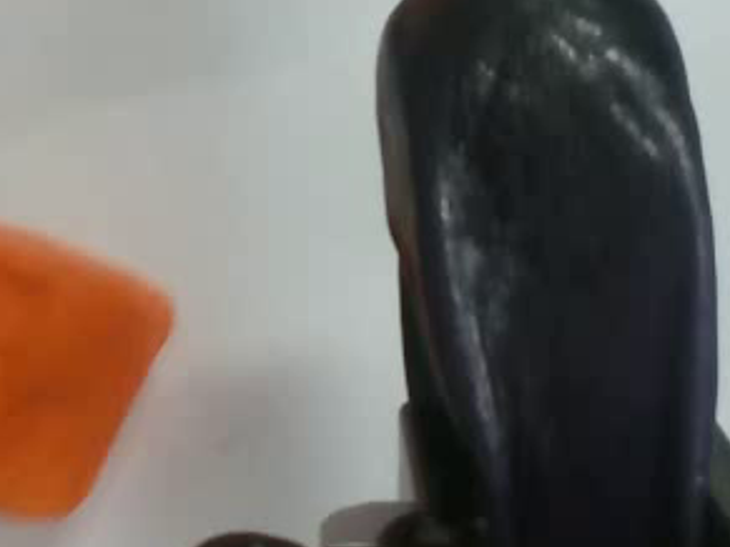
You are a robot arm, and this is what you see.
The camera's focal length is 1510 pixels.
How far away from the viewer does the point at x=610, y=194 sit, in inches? 6.0 in.
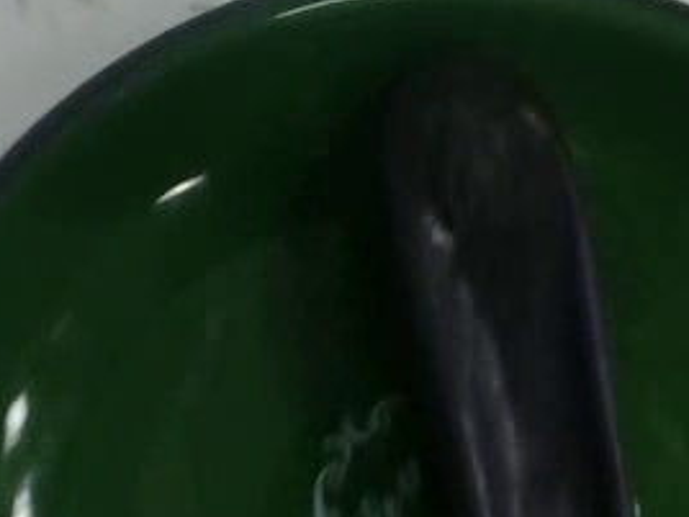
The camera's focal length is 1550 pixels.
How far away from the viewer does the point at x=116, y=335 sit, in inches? 12.3 in.
